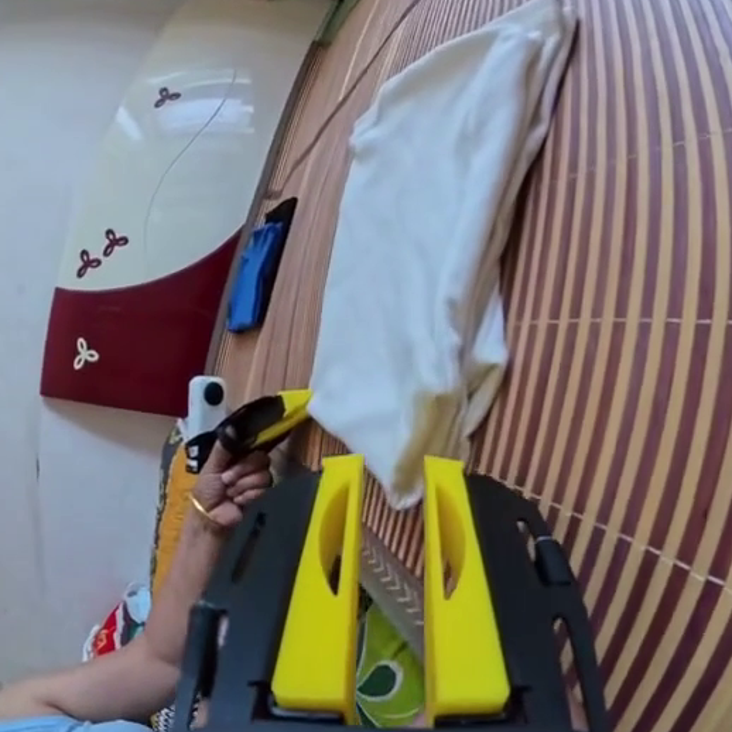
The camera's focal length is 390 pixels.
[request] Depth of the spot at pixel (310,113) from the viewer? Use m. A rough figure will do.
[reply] Maybe 1.07 metres.
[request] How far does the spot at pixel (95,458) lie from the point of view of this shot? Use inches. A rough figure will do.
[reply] About 46 inches from the camera.
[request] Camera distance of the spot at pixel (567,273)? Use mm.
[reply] Somewhere near 167 millimetres.
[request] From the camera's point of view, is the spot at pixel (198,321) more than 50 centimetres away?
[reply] Yes
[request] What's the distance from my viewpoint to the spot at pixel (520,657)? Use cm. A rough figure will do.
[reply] 5 centimetres, roughly.
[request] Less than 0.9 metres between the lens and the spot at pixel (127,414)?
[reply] No
